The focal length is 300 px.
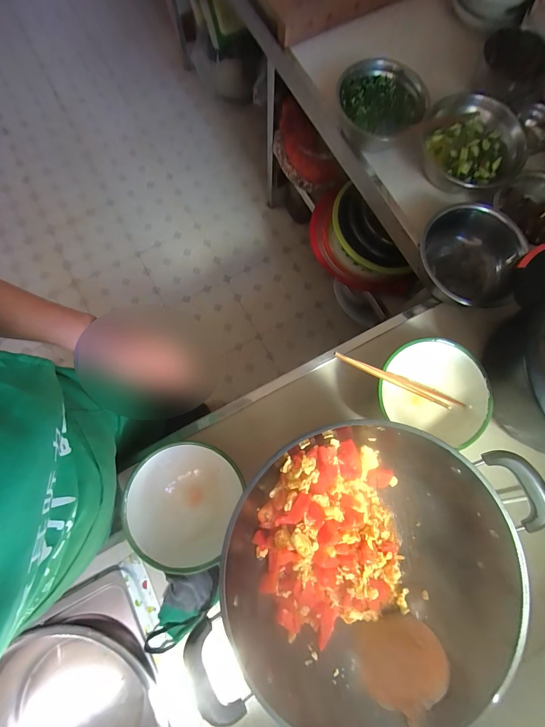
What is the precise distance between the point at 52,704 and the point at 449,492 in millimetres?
782

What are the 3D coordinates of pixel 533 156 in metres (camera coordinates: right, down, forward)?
(0.588, -0.465, 0.681)

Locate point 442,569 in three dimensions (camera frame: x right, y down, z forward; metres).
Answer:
(0.236, 0.286, 0.419)

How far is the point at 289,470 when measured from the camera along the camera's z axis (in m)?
0.420

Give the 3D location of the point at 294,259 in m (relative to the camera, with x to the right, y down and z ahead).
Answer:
(0.101, -0.489, 1.420)

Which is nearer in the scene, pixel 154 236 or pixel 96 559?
pixel 96 559

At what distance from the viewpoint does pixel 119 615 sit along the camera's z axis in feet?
1.635

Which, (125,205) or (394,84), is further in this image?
(125,205)

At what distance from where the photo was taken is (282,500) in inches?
16.46

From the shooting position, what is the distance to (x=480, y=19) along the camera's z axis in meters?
0.792

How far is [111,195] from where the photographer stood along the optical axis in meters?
1.430

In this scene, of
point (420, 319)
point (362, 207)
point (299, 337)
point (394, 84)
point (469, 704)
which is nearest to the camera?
point (469, 704)

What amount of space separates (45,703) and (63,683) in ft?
0.132

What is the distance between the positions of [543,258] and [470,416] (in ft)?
0.873

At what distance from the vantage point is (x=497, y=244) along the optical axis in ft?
1.903

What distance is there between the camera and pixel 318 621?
41.9 cm

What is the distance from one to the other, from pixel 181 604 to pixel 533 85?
1238mm

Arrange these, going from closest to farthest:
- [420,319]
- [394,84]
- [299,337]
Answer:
[420,319]
[394,84]
[299,337]

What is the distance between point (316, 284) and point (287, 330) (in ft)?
0.844

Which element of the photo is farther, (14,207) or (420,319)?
(14,207)

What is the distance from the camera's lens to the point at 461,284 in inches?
24.71

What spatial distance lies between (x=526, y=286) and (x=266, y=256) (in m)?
1.138

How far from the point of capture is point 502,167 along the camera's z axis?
622 mm
